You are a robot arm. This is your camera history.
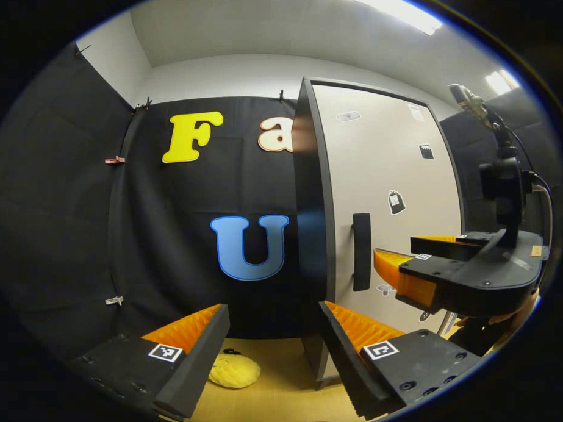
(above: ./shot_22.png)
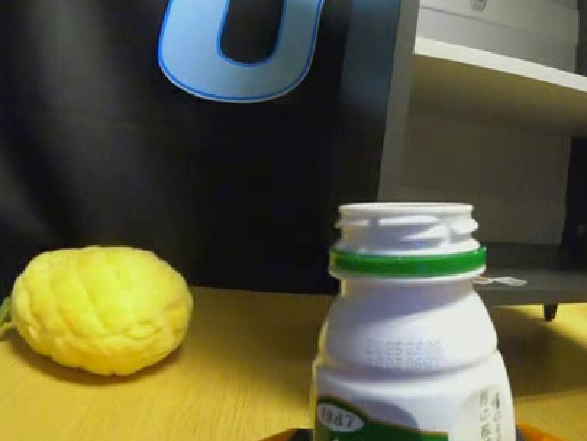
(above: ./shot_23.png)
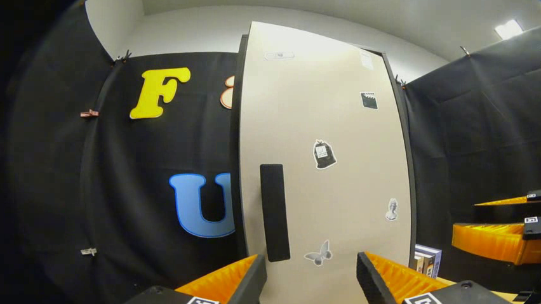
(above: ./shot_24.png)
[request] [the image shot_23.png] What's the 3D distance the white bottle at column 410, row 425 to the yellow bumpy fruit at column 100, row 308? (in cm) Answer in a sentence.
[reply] Measured point to point, the white bottle at column 410, row 425 and the yellow bumpy fruit at column 100, row 308 are 32.4 centimetres apart.
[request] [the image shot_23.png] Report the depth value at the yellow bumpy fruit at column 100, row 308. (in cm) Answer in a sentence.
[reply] The yellow bumpy fruit at column 100, row 308 sits 35.5 centimetres from the camera.
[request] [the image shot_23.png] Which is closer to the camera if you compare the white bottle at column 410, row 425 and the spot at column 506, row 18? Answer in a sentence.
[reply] Comparing the white bottle at column 410, row 425 with the spot at column 506, row 18, the nearer to the camera is the white bottle at column 410, row 425.
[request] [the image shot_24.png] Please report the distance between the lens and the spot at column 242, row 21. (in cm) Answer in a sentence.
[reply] The distance from the camera to the spot at column 242, row 21 comes out to 126.2 centimetres.
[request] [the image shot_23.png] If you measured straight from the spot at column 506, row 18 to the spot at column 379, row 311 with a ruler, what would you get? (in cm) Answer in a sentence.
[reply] Taking depth into account, the spot at column 506, row 18 and the spot at column 379, row 311 are 68.2 centimetres apart.
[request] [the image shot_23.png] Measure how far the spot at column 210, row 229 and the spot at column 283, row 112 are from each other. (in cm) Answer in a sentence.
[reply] The spot at column 210, row 229 and the spot at column 283, row 112 sit about 25.0 centimetres from each other.
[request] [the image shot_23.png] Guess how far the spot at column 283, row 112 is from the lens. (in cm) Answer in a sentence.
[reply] The spot at column 283, row 112 has a depth from the camera of 75.5 centimetres.
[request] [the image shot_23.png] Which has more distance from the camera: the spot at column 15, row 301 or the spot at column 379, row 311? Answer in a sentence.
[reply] Between the spot at column 379, row 311 and the spot at column 15, row 301, the one lying at greater depth is the spot at column 15, row 301.
